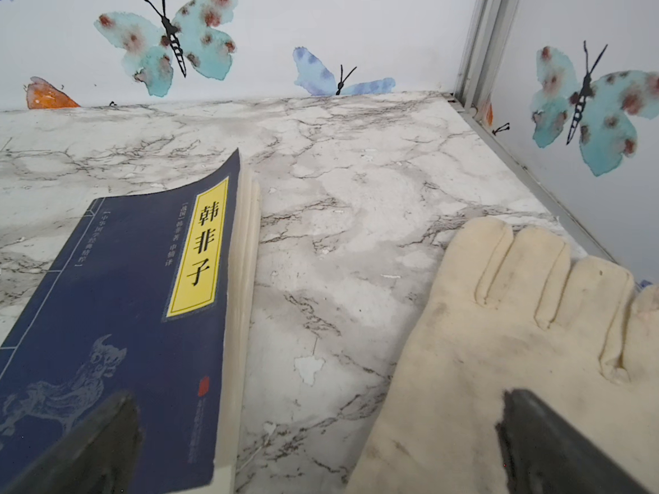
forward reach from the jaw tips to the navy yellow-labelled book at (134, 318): 0.096 m
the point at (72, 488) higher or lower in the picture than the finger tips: lower
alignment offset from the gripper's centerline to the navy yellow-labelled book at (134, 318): left: 0.098 m and down: 0.059 m
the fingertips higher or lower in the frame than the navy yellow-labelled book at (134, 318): lower
